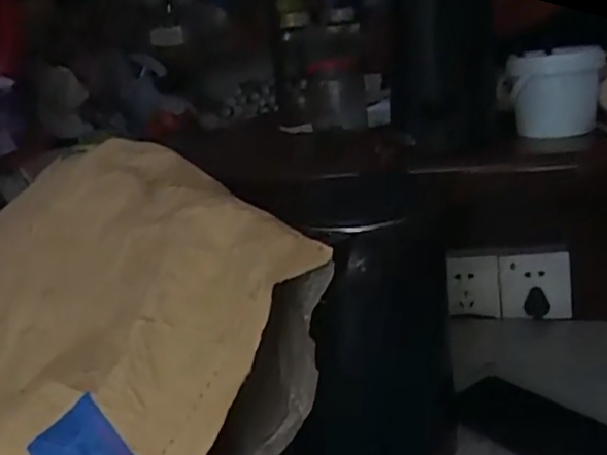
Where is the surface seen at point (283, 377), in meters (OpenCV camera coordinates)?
(-0.015, 0.113, 0.484)

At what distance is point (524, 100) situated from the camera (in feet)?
2.48

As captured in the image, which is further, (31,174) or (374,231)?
(31,174)

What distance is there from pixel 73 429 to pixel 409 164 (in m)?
0.50

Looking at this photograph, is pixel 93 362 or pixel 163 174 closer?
pixel 93 362

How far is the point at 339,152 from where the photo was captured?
999mm

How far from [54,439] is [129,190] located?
0.943 feet

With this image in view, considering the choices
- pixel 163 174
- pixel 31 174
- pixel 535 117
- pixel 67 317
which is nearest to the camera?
pixel 67 317

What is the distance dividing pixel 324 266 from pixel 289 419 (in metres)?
0.14

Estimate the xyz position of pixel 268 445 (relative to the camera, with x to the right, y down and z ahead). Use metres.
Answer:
(-0.027, 0.166, 0.490)

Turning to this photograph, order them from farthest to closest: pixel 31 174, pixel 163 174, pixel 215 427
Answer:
pixel 31 174 > pixel 163 174 > pixel 215 427

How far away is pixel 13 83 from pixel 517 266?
236.9 centimetres

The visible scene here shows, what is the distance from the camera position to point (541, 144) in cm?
73.5

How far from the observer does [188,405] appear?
1.376 feet

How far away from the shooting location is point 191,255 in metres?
0.49

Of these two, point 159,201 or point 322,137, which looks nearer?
point 159,201

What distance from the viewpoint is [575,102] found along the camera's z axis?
77.1 cm

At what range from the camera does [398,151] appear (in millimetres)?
764

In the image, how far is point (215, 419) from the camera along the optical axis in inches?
15.86

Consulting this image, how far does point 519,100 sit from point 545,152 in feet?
0.29

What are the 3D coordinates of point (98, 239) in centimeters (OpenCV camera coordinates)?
(-18.9, 1.1, 60.3)

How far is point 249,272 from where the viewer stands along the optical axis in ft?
1.44

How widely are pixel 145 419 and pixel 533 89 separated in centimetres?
57.1
